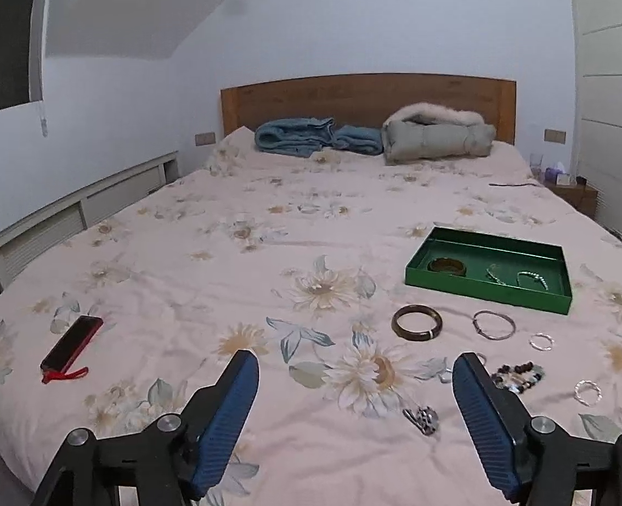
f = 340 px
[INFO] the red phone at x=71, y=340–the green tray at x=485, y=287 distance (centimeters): 75.4
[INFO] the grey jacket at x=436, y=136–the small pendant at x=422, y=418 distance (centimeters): 141.4
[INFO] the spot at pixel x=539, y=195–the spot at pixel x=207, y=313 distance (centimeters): 118.5
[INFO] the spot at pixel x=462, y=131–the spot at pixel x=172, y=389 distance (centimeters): 156.1
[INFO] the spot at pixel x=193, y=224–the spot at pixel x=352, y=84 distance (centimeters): 139.2
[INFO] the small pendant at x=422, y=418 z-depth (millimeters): 327
